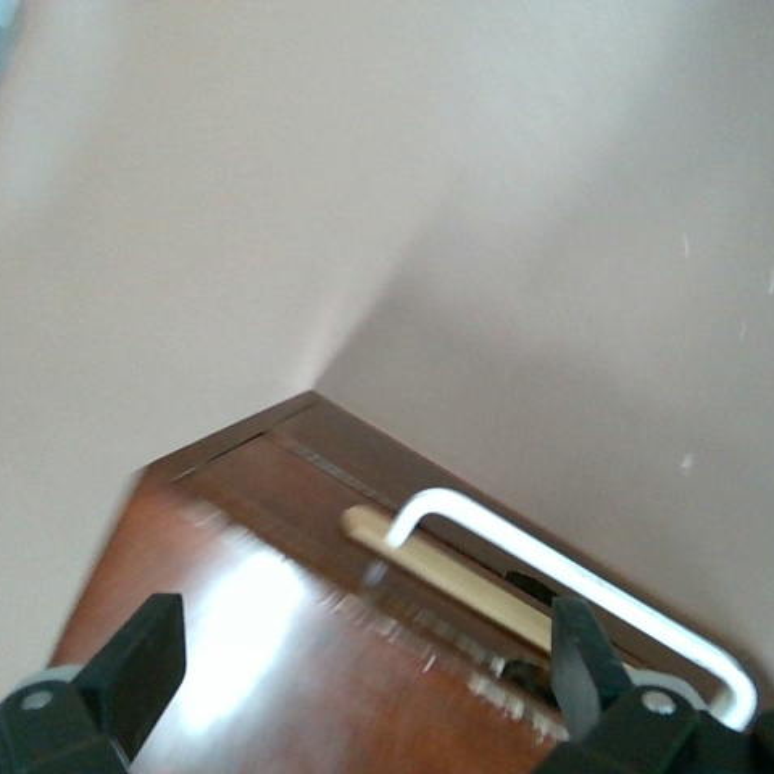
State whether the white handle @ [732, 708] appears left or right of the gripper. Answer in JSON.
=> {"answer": "right"}
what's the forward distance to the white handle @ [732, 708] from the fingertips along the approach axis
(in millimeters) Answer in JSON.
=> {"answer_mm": 106}
